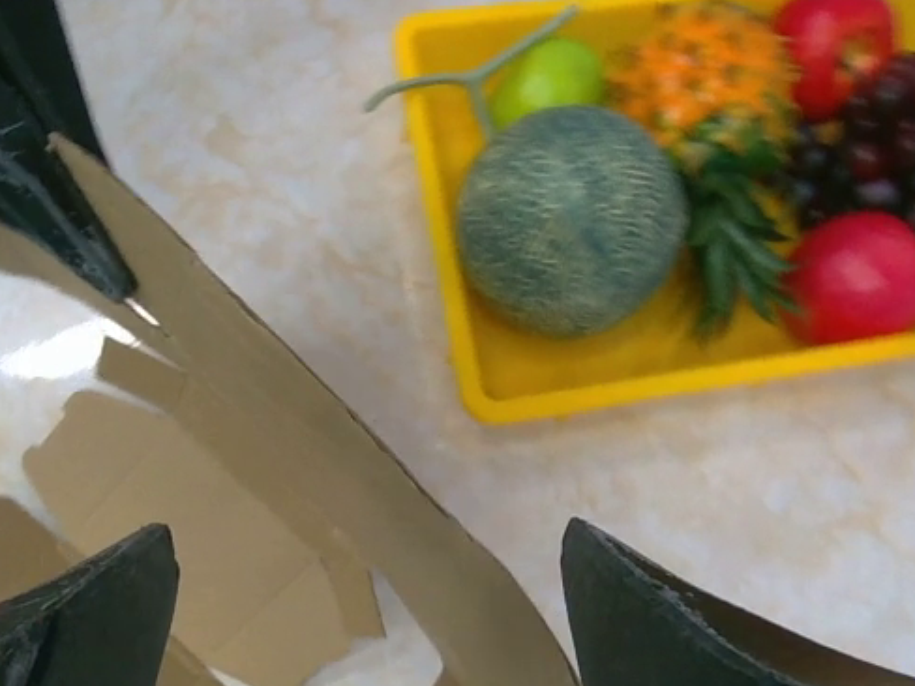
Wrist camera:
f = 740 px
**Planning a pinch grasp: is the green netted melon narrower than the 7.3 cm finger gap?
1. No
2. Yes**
1. No

